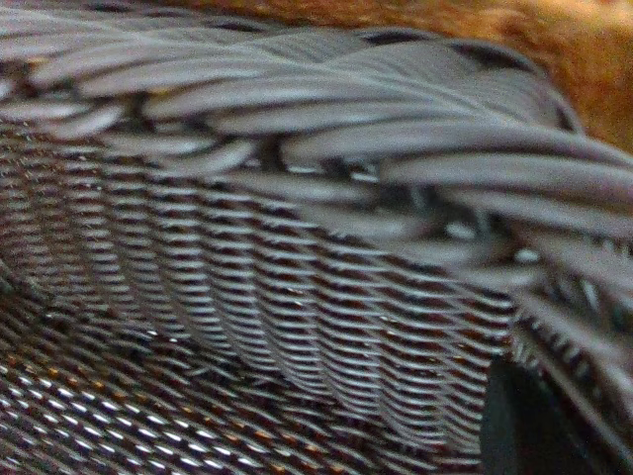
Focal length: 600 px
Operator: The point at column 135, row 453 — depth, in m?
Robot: 0.242
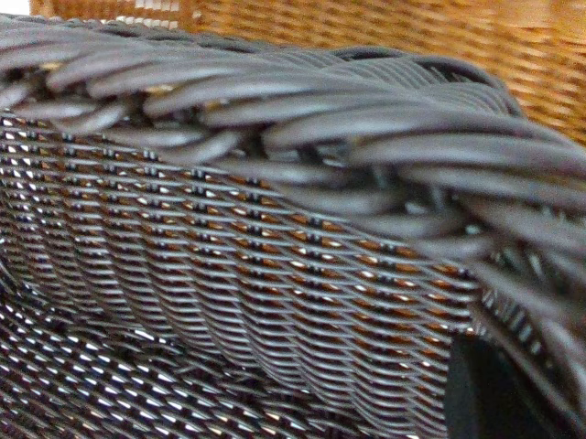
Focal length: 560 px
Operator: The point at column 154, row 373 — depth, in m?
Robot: 0.228
